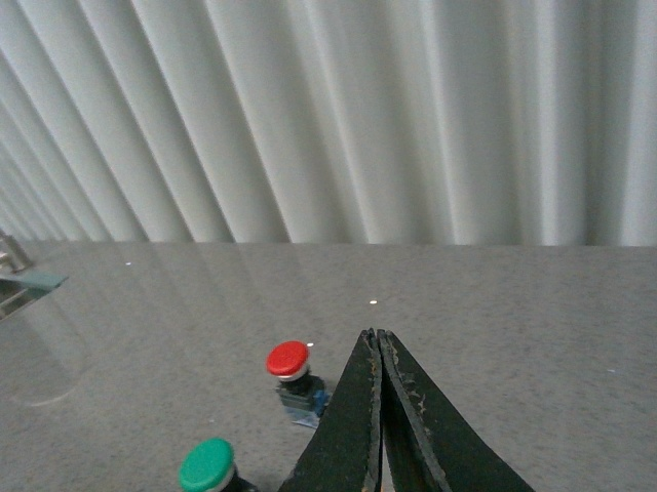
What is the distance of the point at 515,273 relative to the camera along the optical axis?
1.563 ft

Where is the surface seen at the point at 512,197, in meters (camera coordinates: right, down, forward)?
(0.246, -0.072, 0.545)

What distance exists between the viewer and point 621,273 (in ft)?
1.403

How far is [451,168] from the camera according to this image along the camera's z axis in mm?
531

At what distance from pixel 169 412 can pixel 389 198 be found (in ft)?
1.317

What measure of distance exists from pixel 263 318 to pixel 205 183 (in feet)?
1.100

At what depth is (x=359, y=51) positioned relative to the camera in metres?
0.512

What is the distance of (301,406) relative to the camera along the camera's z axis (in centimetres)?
34.5

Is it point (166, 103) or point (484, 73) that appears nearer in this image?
point (484, 73)

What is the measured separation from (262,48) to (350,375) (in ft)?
1.878

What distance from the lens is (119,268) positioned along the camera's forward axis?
2.735 ft

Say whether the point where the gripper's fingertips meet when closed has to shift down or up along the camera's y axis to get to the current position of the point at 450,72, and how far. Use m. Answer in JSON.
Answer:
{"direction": "up", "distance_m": 0.229}

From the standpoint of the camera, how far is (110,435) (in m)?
0.429

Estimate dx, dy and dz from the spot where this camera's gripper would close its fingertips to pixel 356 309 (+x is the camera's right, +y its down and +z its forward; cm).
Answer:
(2.6, 4.8, 39.7)

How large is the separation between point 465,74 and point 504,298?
261 millimetres

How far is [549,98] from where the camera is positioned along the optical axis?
0.439m

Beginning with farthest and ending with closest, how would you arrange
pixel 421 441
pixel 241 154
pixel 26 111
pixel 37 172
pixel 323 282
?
pixel 37 172, pixel 26 111, pixel 241 154, pixel 323 282, pixel 421 441

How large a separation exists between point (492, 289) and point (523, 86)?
9.46 inches

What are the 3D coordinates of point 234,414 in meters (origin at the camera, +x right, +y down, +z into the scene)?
(-0.093, 0.162, 0.402)

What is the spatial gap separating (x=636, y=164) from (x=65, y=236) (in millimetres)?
1186

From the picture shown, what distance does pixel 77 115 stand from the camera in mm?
795

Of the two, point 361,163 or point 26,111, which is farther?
point 26,111

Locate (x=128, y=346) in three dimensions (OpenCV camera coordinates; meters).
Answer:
(-0.279, 0.135, 0.567)

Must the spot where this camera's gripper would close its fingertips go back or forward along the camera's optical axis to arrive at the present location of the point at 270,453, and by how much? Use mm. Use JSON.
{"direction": "forward", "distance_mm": 250}

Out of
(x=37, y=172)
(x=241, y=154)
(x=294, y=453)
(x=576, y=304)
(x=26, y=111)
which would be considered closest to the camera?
(x=294, y=453)

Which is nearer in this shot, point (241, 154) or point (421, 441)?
point (421, 441)

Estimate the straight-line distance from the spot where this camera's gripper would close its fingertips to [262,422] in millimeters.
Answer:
322
